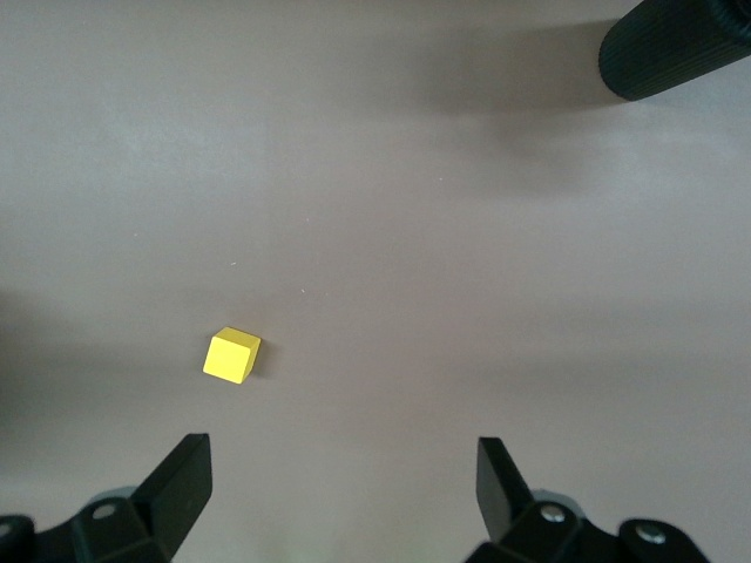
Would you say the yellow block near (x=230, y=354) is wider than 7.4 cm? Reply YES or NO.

NO

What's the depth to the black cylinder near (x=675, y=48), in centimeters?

Its depth is about 40.6 cm.

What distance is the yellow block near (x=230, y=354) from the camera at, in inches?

About 21.8 in.

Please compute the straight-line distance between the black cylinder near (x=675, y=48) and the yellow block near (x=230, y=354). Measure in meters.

About 0.559 m, straight-line.

